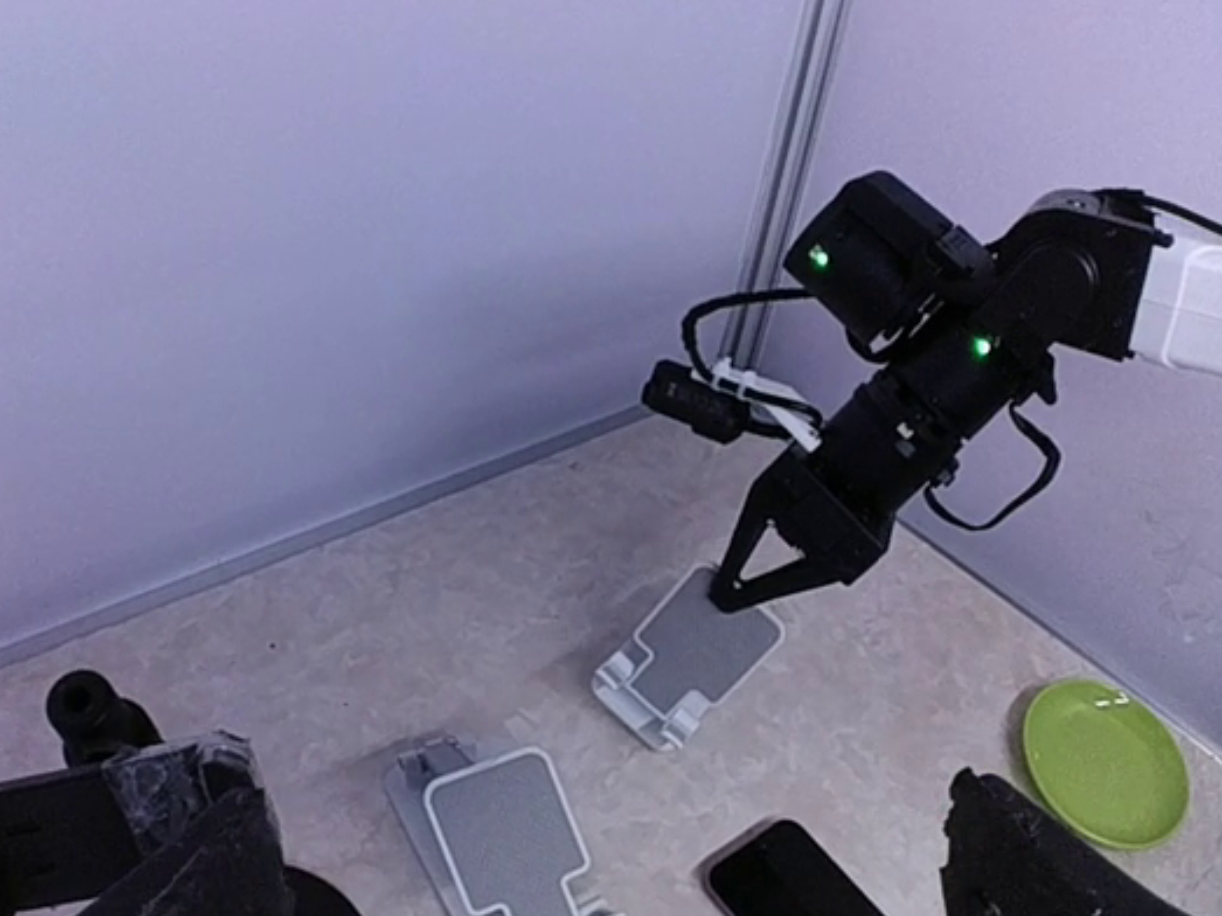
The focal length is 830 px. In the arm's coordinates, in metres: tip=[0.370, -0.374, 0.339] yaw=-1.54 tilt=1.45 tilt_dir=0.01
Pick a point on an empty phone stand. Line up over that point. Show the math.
Empty phone stand: at (685, 660)
Spot straight below the gripper: below the picture
Gap right in the picture ≈ 0.085 m
Gap up in the picture ≈ 0.253 m
Picture right, in the arm's axes = (cos(yaw), sin(yaw)) = (cos(-1.54), sin(-1.54)) = (0.031, -1.000)
Picture up, in the arm's axes = (-sin(yaw), cos(yaw)) = (1.000, 0.031)
Move = gap right × picture right + gap up × picture up = 0.085 × (0.031, -1.000) + 0.253 × (1.000, 0.031) = (0.256, -0.077) m
New position = tip + move = (0.370, -0.374) + (0.256, -0.077) = (0.626, -0.451) m
Length of the move = √(0.256² + (-0.077)²) = 0.267 m
Lined up already (within 0.02 m)? 0.267 ≥ 0.02, so no
